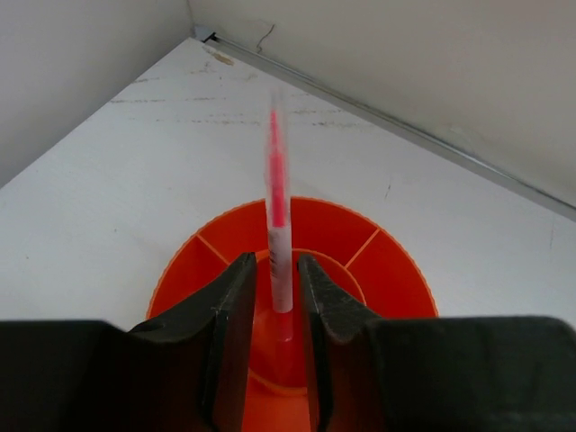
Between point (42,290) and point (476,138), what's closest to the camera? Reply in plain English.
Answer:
Of point (476,138) and point (42,290), the one nearer the lens is point (42,290).
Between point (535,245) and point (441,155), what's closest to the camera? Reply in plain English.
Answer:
Of point (441,155) and point (535,245), the one nearer the lens is point (535,245).
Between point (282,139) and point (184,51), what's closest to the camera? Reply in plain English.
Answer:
Of point (184,51) and point (282,139), the one nearer the lens is point (282,139).
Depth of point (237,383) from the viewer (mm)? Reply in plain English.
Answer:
Point (237,383) sits 106 millimeters from the camera.
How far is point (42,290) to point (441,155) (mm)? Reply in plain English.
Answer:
Measured point to point, point (42,290) and point (441,155) are 373 millimeters apart.
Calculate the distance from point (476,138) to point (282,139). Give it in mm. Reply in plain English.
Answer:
As the crow flies, point (476,138) to point (282,139) is 195 millimeters.
